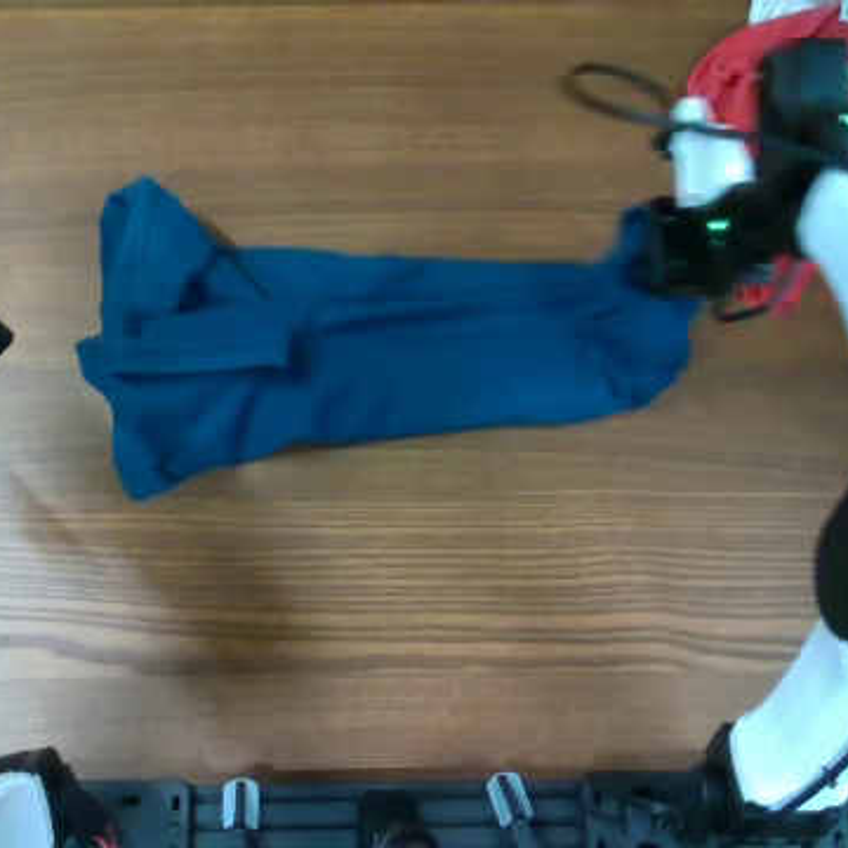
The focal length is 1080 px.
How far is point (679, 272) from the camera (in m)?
0.760
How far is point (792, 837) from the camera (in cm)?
69.5
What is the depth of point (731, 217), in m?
0.714
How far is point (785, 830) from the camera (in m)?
0.686
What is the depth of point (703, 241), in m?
0.742
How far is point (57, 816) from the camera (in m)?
0.693
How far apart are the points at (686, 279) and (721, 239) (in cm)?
4.5
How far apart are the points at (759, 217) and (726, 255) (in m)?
0.045
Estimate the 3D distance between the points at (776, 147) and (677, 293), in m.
0.170
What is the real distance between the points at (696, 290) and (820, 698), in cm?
30.8
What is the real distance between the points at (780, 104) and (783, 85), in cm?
1.1
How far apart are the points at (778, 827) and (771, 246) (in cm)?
37.2
